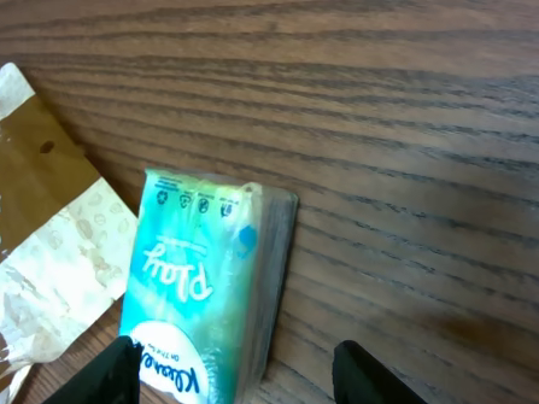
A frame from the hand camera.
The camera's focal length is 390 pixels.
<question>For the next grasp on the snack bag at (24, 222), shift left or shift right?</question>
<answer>It's left for the snack bag at (24, 222).</answer>
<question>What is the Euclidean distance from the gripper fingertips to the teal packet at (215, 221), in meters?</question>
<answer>Around 0.042 meters to the teal packet at (215, 221).</answer>
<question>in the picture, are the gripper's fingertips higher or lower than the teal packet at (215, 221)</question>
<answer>The gripper's fingertips are lower in the picture.</answer>
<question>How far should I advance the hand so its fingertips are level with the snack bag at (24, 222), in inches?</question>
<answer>The snack bag at (24, 222) is 3.0 inches ahead.</answer>
